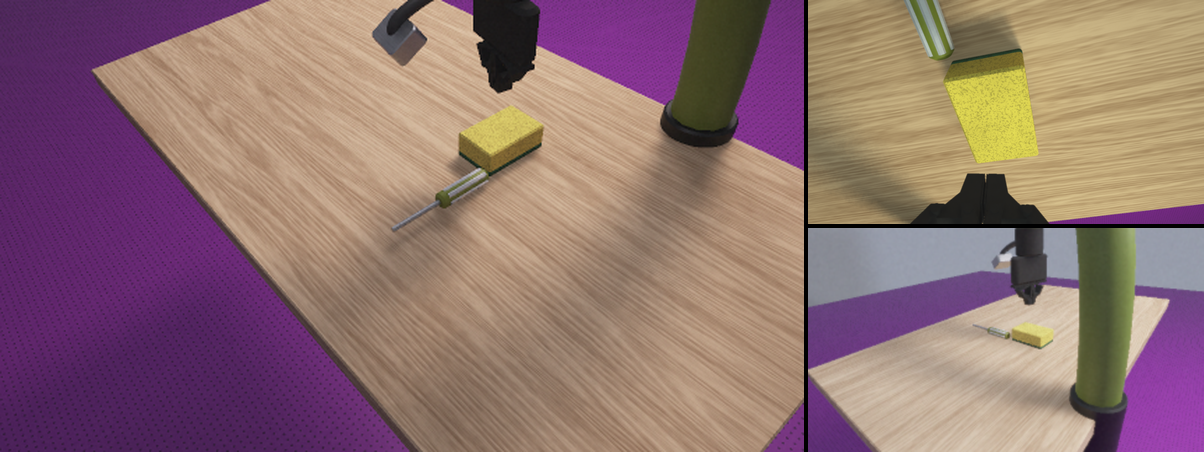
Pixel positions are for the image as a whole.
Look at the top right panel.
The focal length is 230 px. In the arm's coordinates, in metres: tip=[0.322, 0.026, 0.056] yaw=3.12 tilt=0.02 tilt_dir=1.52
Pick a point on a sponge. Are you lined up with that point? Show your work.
Sponge: at (993, 105)
Where the gripper would land: (992, 115)
Error right in the picture ≈ 0.002 m
Error up in the picture ≈ 0.010 m
Picture right, in the arm's axes = (cos(yaw), sin(yaw)) = (cos(3.12), sin(3.12)) = (-1.000, 0.022)
Picture up, in the arm's axes = (-sin(yaw), cos(yaw)) = (-0.022, -1.000)
Move = error right × picture right + error up × picture up = 0.002 × (-1.000, 0.022) + 0.010 × (-0.022, -1.000) = (-0.002, -0.010) m
Target = tip + move = (0.322, 0.026) + (-0.002, -0.010) = (0.320, 0.016) m
Distance to move = √((-0.002)² + (-0.010)²) = 0.010 m
Lined up (within 0.02 m)? 0.010 < 0.02, so yes
